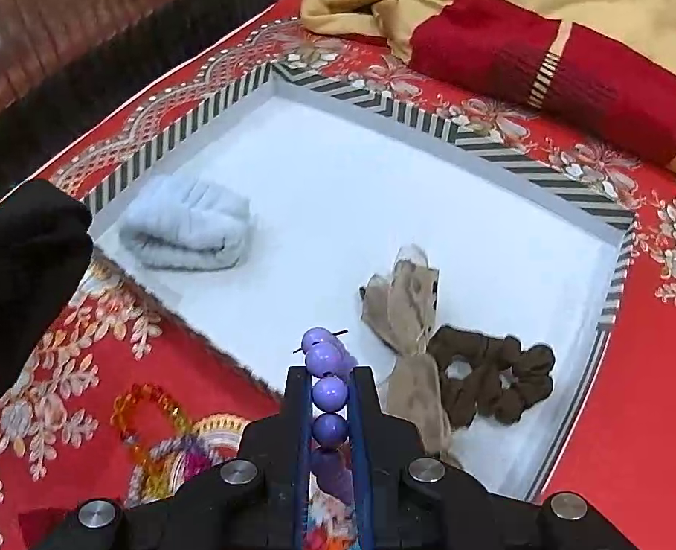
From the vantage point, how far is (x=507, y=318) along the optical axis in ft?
0.867

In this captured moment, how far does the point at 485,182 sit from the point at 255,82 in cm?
21.3

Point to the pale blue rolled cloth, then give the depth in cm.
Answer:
(190, 220), 27.4 cm

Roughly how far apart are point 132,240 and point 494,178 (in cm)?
26.2

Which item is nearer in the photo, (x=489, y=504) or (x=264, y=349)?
(x=489, y=504)

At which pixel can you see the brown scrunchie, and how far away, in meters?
(494, 368), 0.229 meters

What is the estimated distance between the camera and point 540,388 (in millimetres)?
221

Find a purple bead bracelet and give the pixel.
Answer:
[329,391]

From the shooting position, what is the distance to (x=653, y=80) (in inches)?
12.84

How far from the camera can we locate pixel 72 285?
0.600 ft

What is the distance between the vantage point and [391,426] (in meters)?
0.098

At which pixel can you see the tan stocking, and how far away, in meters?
(403,324), 0.238 meters

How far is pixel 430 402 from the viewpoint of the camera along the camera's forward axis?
0.195 meters

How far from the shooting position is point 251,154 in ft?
1.166

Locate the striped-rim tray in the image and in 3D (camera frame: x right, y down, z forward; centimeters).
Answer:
[539,171], at (14.3, -7.2, 29.8)

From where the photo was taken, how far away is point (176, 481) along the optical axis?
0.214m

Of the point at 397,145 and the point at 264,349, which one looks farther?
the point at 397,145

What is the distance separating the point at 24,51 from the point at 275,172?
348 millimetres

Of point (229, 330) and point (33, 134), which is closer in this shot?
point (229, 330)

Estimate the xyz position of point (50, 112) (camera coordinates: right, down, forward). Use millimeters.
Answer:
(-345, -195, 450)

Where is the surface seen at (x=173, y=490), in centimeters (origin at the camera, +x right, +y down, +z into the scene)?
(-8.5, 11.3, 21.1)

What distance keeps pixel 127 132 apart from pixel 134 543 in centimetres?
40.9
